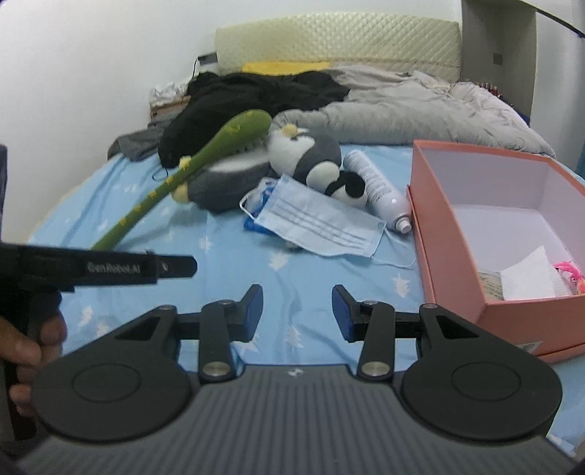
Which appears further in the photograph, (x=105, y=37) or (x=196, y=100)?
(x=105, y=37)

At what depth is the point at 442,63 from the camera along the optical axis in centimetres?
147.0

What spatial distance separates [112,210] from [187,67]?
5.924ft

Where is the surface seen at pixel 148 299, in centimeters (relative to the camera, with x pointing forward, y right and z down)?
(32.5, -20.5, 10.1)

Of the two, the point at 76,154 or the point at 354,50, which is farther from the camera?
the point at 354,50

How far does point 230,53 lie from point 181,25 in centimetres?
54.7

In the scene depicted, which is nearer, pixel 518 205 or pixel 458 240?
pixel 458 240

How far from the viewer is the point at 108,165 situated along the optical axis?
821mm

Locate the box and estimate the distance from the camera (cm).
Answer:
(439,241), 25.9 cm

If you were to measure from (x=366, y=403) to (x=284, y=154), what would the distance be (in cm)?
45.0

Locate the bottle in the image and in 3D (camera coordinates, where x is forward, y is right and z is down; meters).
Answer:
(380, 190), at (0.410, 0.130, -0.056)

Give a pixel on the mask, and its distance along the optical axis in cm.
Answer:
[318,223], 39.1 cm

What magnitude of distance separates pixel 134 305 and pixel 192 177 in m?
0.240

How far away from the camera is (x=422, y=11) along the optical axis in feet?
4.330

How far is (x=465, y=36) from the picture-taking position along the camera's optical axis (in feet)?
4.293

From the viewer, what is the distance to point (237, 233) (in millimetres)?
427

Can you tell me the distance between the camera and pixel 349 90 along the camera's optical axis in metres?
0.903

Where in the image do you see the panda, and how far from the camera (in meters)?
[346,185], 0.401 meters

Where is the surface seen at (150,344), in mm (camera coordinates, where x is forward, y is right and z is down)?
(61, -40, 32)

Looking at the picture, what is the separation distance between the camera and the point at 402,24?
1.383m

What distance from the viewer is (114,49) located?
1180mm

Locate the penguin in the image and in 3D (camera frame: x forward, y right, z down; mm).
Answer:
(304, 154), at (461, 11, -126)
